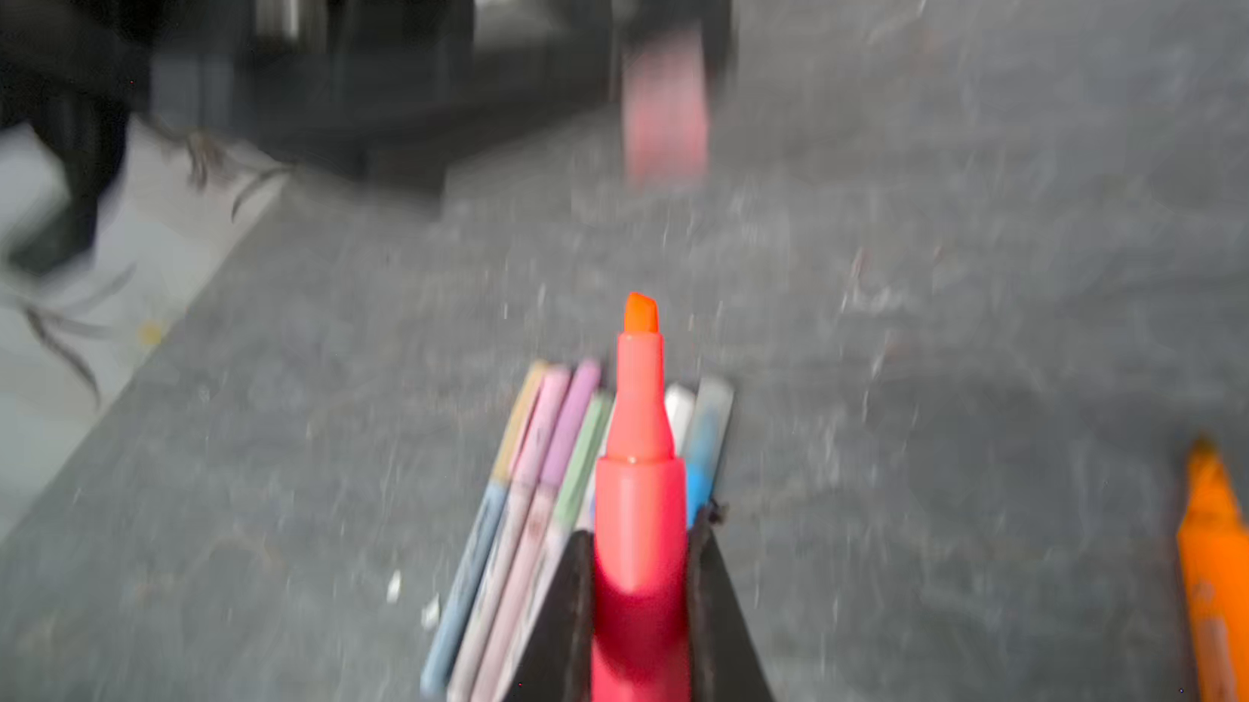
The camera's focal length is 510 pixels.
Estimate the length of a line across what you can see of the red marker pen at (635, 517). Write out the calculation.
Physical size ≈ 1.4 cm
Edges: (595, 517), (685, 517)
Size in pixels = 685 − 595 = 90 px
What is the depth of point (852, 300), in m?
0.238
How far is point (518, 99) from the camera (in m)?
0.084
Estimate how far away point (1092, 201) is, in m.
0.215
